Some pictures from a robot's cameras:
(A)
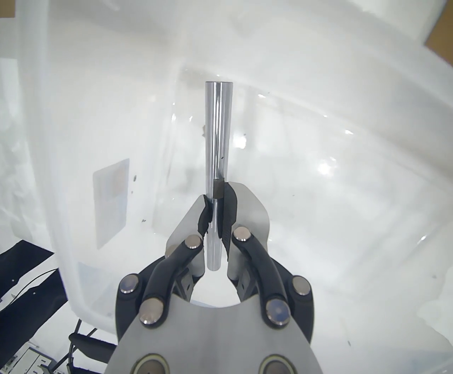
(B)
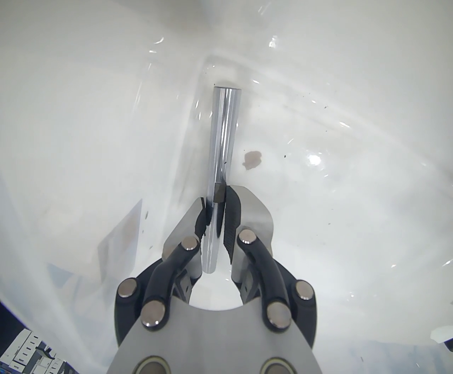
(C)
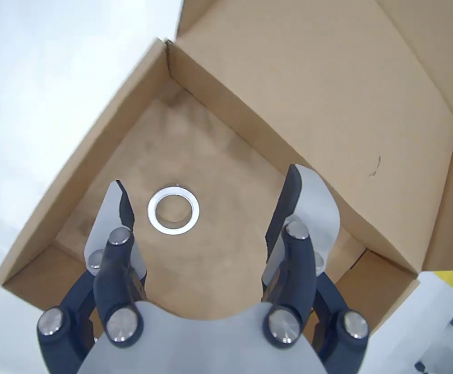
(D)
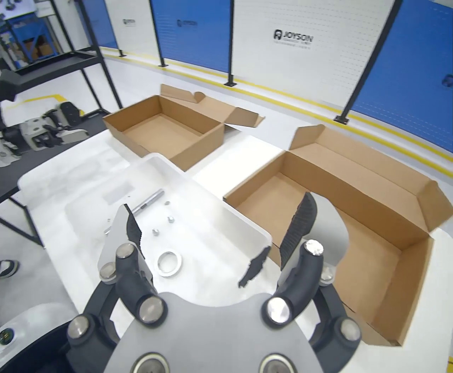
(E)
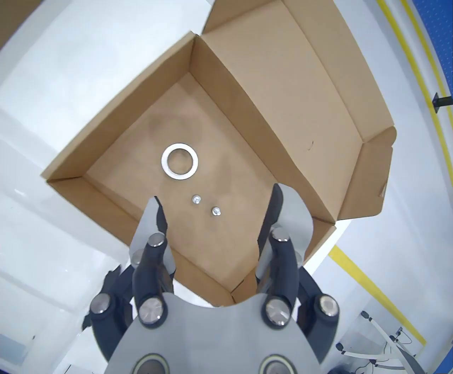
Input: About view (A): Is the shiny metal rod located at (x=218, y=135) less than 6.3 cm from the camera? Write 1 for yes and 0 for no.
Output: 0
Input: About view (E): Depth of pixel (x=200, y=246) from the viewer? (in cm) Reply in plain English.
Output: That's 27.4 cm.
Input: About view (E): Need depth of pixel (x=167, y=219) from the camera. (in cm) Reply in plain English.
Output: Approximately 25.5 cm.
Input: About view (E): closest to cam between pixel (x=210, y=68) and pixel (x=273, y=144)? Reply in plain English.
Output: Pixel (x=210, y=68), by the look of it.
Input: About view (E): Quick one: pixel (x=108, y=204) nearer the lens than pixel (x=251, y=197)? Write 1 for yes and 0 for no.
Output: 1
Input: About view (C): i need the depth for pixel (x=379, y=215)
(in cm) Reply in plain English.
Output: Maybe 19.7 cm.
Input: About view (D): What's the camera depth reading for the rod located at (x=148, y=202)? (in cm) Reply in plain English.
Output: Approximately 38.0 cm.
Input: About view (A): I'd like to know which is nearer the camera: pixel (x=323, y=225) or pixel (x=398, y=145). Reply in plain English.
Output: Pixel (x=398, y=145) is nearer the lens.
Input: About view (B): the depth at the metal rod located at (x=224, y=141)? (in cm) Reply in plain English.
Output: It's about 10.4 cm away.
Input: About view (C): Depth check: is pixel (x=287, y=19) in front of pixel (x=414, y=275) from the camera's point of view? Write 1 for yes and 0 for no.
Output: 1
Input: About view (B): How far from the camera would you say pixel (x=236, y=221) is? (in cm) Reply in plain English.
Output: That's 9.5 cm.
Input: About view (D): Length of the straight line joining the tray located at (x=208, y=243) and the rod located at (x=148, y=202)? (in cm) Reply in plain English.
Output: Around 16.6 cm, point to point.
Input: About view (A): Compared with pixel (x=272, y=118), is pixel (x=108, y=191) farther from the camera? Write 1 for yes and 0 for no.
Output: 1
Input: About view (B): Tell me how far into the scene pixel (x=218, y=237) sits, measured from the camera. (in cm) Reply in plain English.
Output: 12.9 cm from the camera.
